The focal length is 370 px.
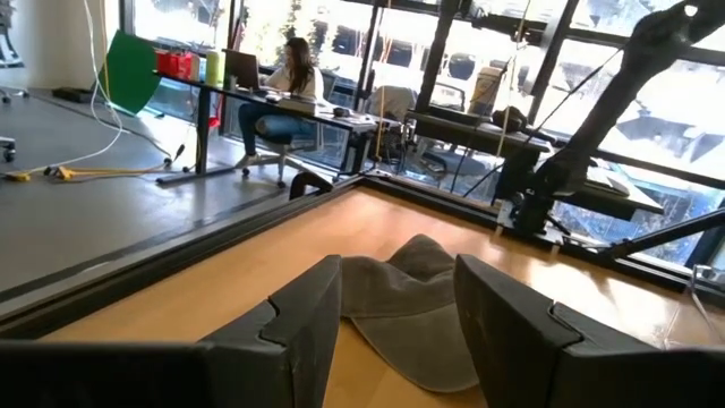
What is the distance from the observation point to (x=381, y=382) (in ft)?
1.007

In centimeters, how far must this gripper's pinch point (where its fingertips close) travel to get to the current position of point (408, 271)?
32.4

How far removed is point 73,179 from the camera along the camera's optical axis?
2660 mm

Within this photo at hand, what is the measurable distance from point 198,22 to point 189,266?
4.739m

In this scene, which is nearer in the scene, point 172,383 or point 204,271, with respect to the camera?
point 172,383

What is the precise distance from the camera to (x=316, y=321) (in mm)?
73

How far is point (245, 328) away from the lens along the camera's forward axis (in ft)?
0.204

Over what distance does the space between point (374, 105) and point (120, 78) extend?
2313 millimetres

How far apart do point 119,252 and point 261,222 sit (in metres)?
1.889

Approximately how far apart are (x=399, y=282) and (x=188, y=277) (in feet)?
0.734

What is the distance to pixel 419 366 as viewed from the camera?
0.331 metres

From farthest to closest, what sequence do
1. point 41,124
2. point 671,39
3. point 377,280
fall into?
point 41,124, point 671,39, point 377,280

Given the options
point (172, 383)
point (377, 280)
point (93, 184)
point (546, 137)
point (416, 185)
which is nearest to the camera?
point (172, 383)

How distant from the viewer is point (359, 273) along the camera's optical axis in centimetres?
39.0

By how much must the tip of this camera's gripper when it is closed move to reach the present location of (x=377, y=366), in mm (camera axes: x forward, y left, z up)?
(213, 0, -121)

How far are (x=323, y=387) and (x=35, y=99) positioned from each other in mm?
6055

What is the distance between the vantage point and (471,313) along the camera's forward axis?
91 mm

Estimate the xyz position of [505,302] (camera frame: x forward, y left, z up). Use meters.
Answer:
(0.075, -0.029, -0.019)

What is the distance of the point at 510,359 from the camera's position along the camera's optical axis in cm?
7.3

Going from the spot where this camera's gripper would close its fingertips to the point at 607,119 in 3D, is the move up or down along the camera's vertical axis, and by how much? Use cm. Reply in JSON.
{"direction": "up", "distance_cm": 16.7}

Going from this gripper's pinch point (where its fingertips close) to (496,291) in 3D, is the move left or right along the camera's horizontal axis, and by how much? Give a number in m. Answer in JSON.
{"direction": "right", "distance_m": 0.018}

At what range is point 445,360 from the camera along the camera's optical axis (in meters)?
0.344

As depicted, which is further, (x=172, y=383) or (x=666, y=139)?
(x=666, y=139)

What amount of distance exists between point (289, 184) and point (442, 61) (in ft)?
8.559

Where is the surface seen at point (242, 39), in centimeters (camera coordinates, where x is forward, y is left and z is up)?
(387.9, 131.0, 179.8)

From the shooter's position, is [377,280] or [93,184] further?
[93,184]

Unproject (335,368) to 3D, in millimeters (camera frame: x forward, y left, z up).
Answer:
(311, 26, -137)
